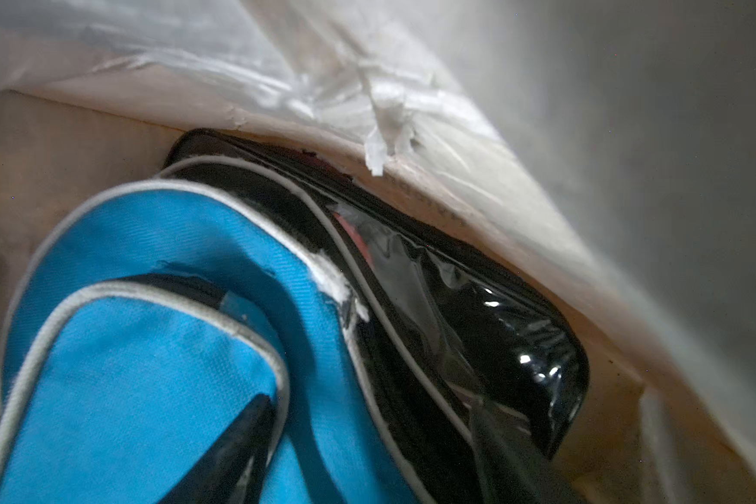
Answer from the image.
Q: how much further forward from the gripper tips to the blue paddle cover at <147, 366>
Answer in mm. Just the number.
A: 7
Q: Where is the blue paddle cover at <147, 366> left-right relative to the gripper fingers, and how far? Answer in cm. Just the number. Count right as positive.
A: -8
